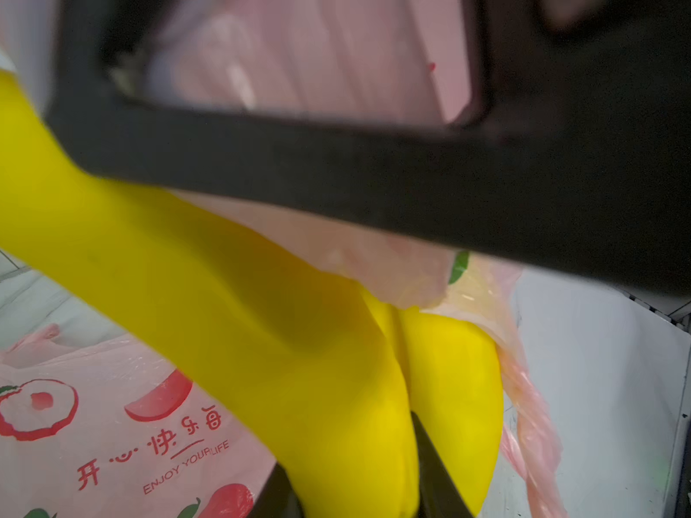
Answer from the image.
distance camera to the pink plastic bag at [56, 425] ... 23.5 cm.
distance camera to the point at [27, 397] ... 24.4 cm.
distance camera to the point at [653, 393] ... 34.9 cm.
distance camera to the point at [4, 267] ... 39.1 cm.
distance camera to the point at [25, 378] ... 25.4 cm.
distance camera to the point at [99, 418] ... 24.4 cm.
